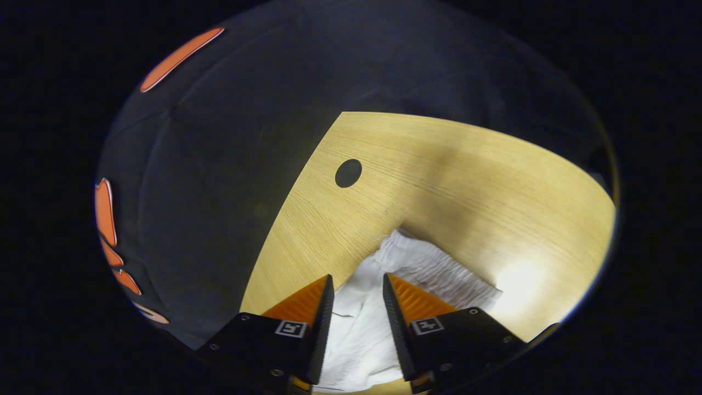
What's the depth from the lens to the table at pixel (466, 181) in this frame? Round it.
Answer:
18 centimeters
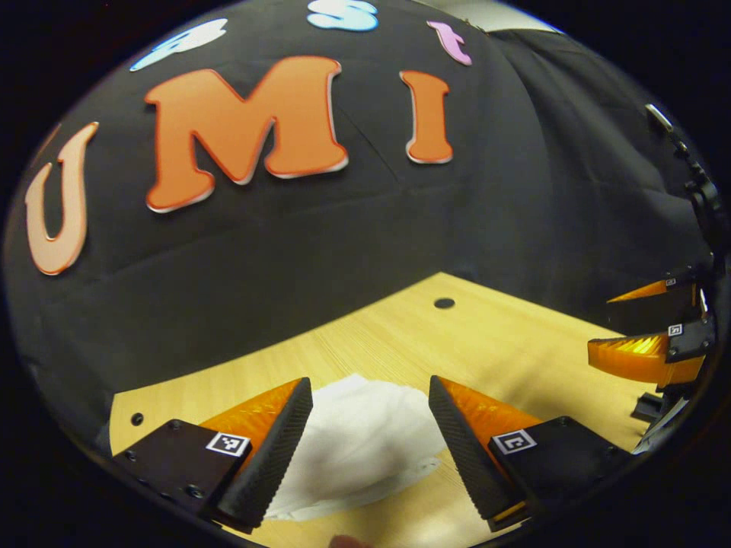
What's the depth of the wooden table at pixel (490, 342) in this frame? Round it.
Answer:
42 centimeters
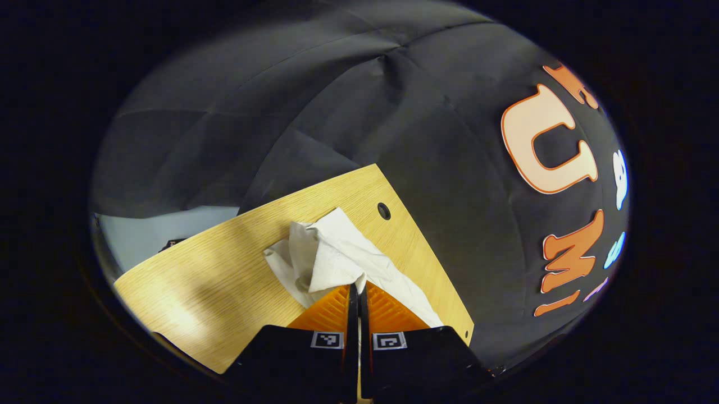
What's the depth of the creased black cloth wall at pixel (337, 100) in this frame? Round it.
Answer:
44 centimeters
